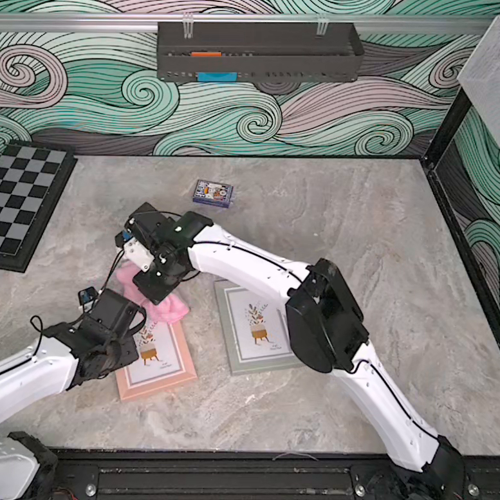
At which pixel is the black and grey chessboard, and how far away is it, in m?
(2, 227), 1.046 m
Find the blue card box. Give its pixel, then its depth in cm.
(206, 193), 113.9 cm
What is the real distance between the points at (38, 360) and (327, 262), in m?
0.383
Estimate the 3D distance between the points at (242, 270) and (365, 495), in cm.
43.2
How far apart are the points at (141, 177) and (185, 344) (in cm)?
47.4
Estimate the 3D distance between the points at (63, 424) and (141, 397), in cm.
14.1
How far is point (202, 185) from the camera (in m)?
1.157
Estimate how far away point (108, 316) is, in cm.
69.8
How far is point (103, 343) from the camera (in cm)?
68.1
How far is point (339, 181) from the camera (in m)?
1.195
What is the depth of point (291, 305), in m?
0.575
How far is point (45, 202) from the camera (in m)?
1.097
